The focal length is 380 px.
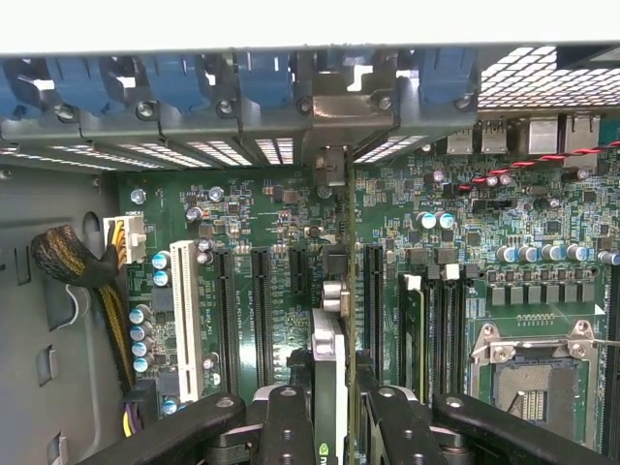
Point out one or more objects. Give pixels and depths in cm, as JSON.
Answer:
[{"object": "gpu", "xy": [328, 355], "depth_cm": 13.7}]

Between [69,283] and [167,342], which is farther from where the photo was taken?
[167,342]

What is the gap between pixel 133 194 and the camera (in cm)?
20.7

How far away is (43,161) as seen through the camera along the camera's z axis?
0.14m

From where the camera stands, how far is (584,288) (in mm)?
215

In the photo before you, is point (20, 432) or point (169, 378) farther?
point (169, 378)

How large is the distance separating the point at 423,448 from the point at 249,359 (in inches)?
5.94

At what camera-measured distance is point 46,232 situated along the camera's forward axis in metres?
0.14

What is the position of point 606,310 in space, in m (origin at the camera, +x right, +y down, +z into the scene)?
(0.174, 0.043, 0.220)

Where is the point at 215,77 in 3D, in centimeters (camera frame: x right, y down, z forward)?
(-2.3, -4.0, 9.5)

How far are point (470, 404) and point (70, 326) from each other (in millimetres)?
166

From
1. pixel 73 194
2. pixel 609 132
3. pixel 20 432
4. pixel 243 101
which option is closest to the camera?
pixel 243 101

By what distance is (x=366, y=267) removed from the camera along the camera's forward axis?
0.21 metres

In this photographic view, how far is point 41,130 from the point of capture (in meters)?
0.10

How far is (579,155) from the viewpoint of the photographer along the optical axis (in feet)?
0.60

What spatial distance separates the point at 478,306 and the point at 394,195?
8.0 cm

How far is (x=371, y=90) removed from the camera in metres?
0.10

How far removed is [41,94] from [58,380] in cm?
12.6
